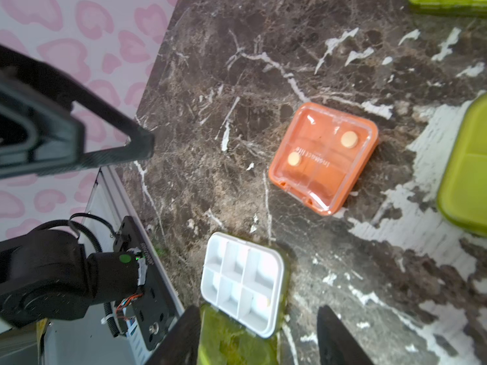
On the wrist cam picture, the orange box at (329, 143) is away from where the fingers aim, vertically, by 4.6 centimetres up.
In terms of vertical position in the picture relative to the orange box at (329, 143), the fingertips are further down.
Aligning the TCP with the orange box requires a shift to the right.
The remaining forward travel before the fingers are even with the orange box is 9.7 centimetres.
